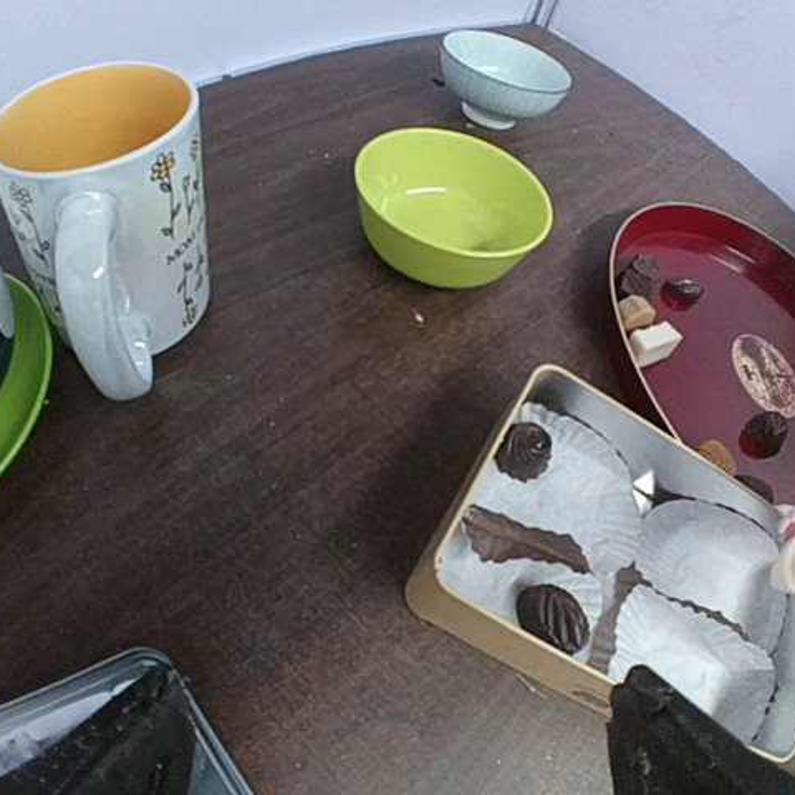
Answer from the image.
[request] Imagine arms parked at each side of the frame. Which arm, right or left, would need to stretch more to reach the flowered mug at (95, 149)?
[reply] Right.
[request] If the gripper must move toward the flowered mug, should it shift right or left in this view?
[reply] Left.
